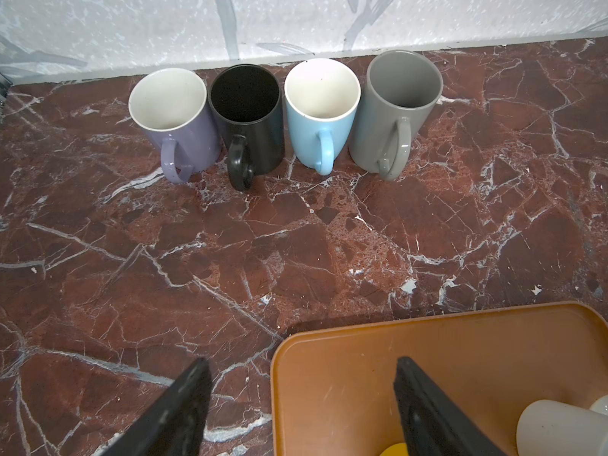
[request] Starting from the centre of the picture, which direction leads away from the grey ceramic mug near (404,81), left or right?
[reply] Left.
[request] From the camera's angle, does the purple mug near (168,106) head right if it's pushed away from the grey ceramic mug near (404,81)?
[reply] No.
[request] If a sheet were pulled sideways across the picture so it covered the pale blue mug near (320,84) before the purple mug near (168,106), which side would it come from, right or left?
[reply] Right.
